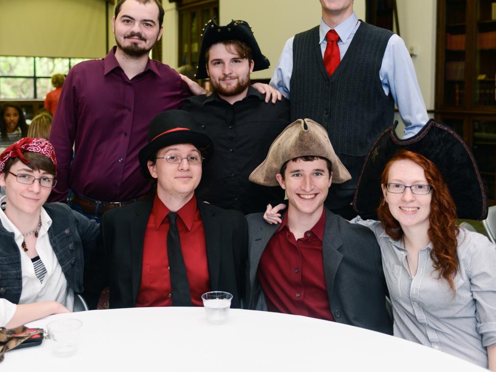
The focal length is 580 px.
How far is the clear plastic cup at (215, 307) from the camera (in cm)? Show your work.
Edges: (217, 291), (217, 323)
True span ≈ 8.8 cm
Span in the image = 323 - 291 = 32 px
Depth = focal length * true span / span in the image = 580 * 8.8 / 32 = 159.5 cm
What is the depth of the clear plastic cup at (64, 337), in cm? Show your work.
Edges: (64, 317), (64, 356)
True span ≈ 9.4 cm
Span in the image = 356 - 317 = 39 px
Depth = focal length * true span / span in the image = 580 * 9.4 / 39 = 139.8 cm
